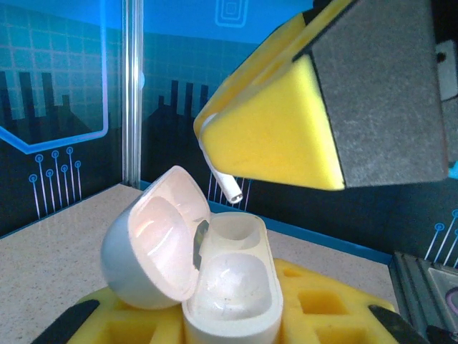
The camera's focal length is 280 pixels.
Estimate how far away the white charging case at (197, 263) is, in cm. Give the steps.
Physical size ≈ 3.6 cm
Opposite edges: (121, 214), (280, 317)
Size in pixels = √((280 - 121)² + (317 - 214)²) = 189 px
Distance from the camera = focal length · physical size / size in pixels = 280 · 3.6 / 189 = 5.3 cm
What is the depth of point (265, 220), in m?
0.722
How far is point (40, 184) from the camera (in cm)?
59.4
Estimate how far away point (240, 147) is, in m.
0.078
